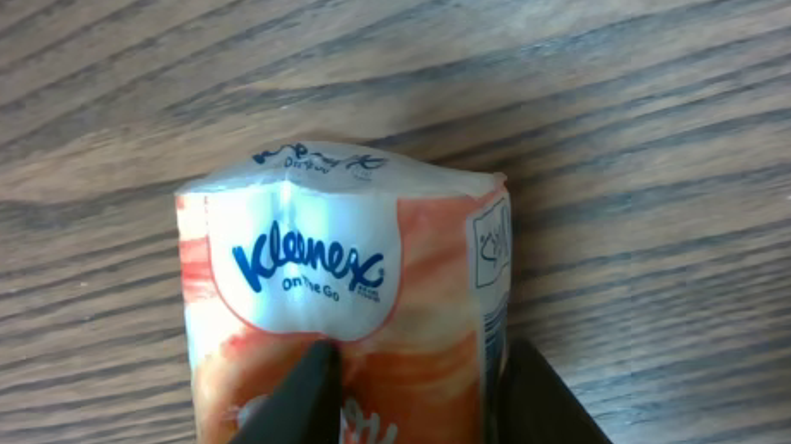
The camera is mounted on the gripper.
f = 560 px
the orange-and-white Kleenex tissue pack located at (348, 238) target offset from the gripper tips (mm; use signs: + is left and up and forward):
(+8, +28, -1)
